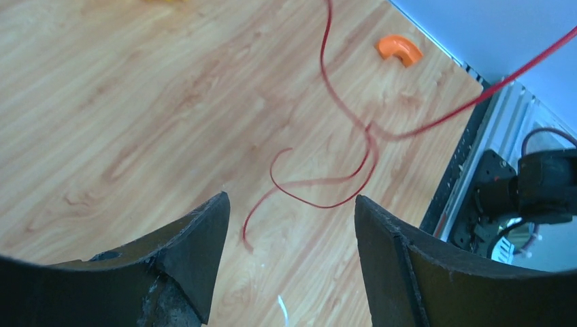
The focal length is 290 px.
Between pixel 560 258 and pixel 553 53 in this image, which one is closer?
pixel 560 258

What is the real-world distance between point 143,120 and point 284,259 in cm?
24.0

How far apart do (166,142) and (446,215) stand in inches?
16.63

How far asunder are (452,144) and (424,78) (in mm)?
130

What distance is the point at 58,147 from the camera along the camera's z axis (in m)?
0.316

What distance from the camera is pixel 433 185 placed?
467 mm

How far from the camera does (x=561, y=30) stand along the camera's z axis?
1.681 feet

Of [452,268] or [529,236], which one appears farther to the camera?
[529,236]

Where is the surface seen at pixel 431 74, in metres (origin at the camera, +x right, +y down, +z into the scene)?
(0.253, -0.169, 0.539)

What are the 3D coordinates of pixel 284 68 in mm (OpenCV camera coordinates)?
(-14, -146, 440)

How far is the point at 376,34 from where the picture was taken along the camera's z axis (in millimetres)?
523

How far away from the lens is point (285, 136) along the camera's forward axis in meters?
0.408

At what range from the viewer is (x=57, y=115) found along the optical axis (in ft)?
1.066

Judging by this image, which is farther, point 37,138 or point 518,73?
point 518,73

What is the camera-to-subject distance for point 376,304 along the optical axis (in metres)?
0.110

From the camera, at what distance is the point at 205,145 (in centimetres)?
36.9

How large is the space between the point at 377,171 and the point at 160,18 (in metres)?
0.373
